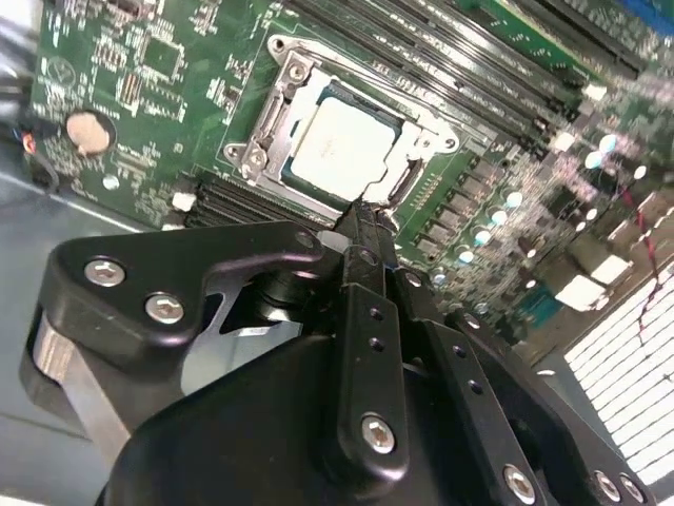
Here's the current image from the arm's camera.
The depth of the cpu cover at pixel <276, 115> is 19.6 cm.
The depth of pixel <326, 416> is 6.6 cm.
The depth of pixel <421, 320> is 10.1 cm.
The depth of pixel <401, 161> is 20.7 cm.
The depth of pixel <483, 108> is 19.8 cm.
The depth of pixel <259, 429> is 6.2 cm.
